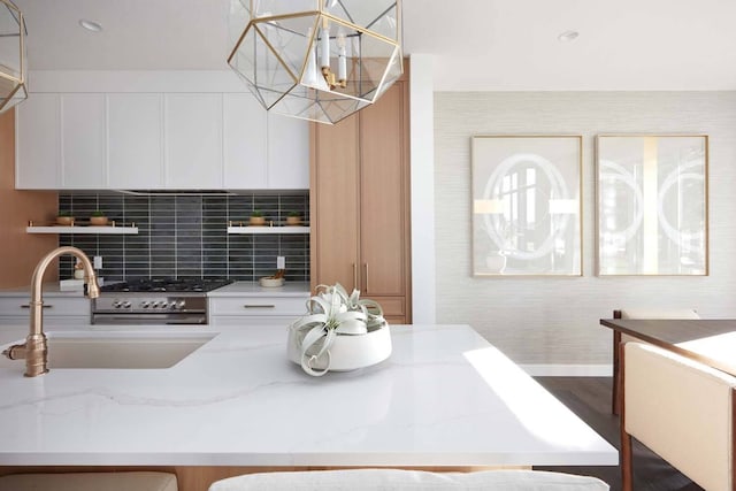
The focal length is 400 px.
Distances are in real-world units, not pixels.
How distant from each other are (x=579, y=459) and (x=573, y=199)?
320 cm

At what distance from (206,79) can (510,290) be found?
3.03 metres

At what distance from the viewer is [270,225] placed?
11.0 feet

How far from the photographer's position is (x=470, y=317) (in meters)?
3.52

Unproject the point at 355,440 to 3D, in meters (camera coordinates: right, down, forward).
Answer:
(-0.02, 0.36, 0.73)

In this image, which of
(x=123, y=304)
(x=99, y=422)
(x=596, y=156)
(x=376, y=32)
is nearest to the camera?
(x=99, y=422)

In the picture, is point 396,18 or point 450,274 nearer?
point 396,18

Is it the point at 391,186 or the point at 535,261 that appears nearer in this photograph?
the point at 391,186

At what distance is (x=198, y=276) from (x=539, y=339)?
306 cm

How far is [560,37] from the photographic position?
101 inches

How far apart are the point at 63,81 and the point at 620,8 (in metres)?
3.82

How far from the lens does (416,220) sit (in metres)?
2.78

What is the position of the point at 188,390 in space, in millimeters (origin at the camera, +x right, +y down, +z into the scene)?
(-440, 354, 972)

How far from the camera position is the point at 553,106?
3.49m

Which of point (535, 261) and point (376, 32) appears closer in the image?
point (376, 32)

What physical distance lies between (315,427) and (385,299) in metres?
2.06

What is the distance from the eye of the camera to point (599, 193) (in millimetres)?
3438

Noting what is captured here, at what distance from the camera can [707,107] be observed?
137 inches

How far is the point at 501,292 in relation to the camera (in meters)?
3.52

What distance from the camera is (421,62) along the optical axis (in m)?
2.80

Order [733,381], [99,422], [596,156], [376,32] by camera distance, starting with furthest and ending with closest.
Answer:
1. [596,156]
2. [733,381]
3. [376,32]
4. [99,422]

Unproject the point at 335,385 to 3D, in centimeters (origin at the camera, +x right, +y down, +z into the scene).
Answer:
(-8, 35, 101)

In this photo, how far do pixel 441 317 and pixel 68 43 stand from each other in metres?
3.40
